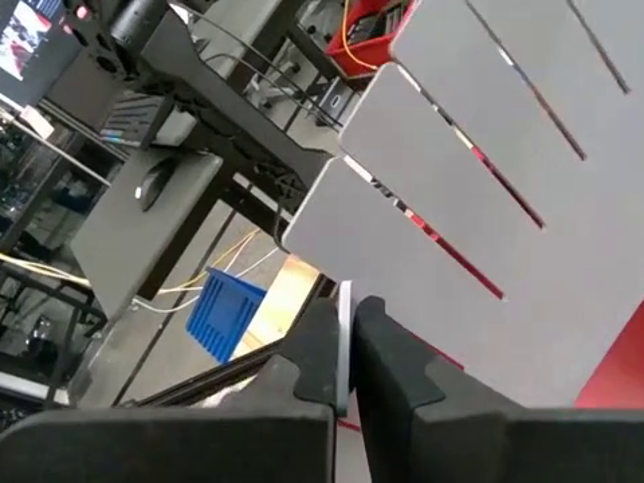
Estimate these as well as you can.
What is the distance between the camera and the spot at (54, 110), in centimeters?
245.4 cm
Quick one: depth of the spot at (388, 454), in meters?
0.070 m
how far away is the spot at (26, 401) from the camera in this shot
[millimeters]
2425 mm
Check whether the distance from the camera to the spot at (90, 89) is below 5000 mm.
yes
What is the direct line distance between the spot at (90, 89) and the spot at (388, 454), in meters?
2.996 m
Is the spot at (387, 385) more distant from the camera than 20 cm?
no
